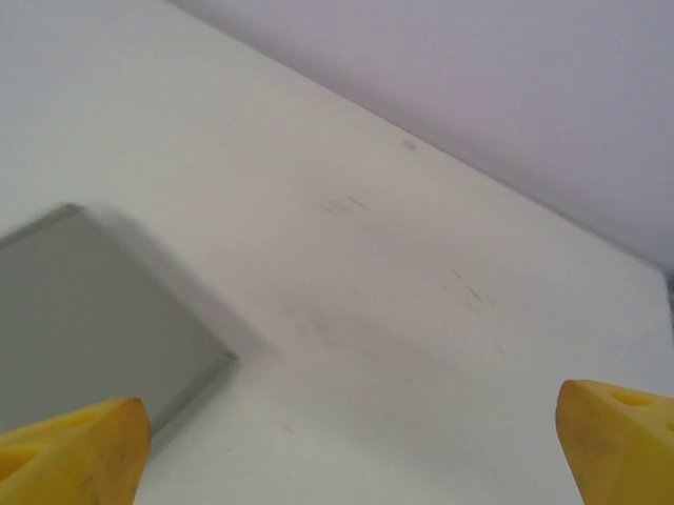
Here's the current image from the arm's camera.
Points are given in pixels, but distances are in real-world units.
What's the spatial distance between the point at <136, 123> and the point at <435, 410>? Tell me briefly.
The distance is about 0.35 m.
How far off is the point at <429, 290> from whoever took this picture? Tell me briefly.
Around 0.36 m.
depth of the point at <136, 123>
Tell me briefly.
Looks like 0.36 m.
